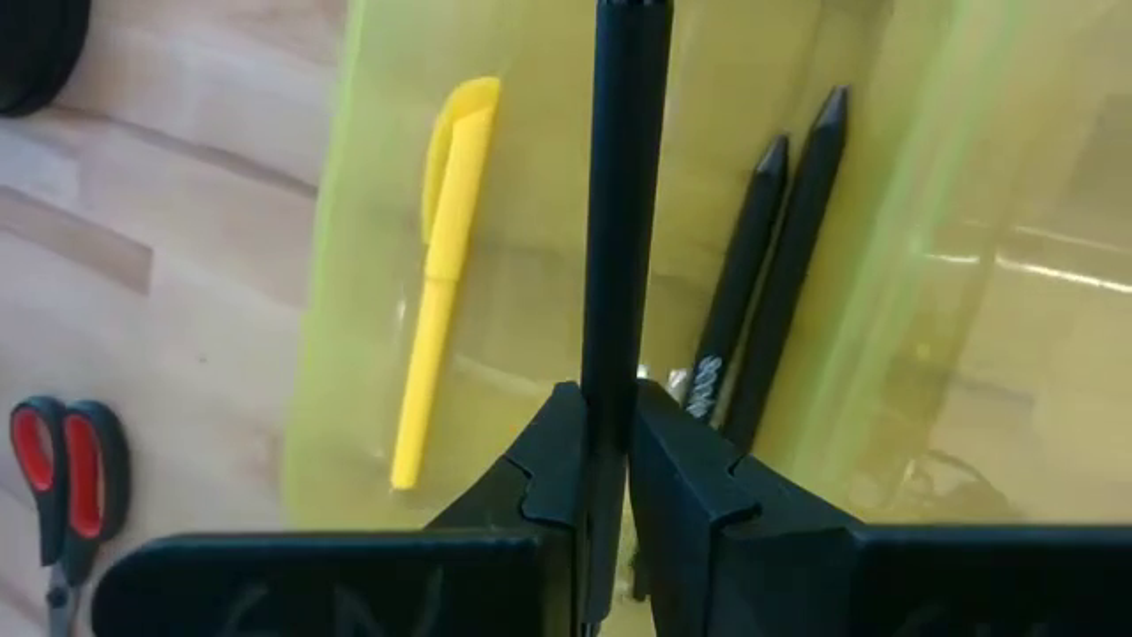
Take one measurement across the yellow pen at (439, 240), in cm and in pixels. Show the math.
Real size ≈ 13.5 cm
Opposite edges: (391, 475), (472, 80)
Size in the image = √((472 − 391)² + (475 − 80)²) = 403 px
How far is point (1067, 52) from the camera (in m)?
0.13
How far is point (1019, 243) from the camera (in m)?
0.14
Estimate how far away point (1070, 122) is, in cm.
13.4
